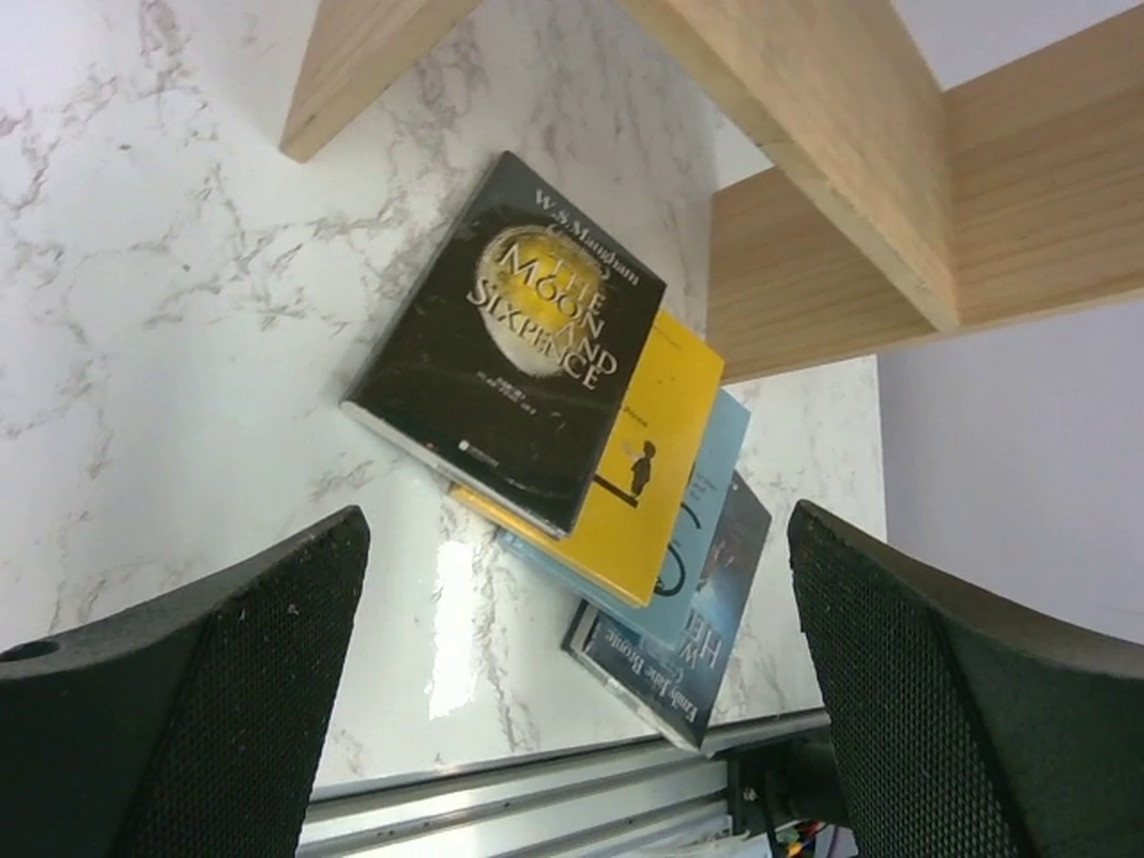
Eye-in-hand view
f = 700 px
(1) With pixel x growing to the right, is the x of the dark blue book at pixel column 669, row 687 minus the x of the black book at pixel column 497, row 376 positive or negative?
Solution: Positive.
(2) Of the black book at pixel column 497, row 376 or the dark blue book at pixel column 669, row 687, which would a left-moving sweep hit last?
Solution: The black book.
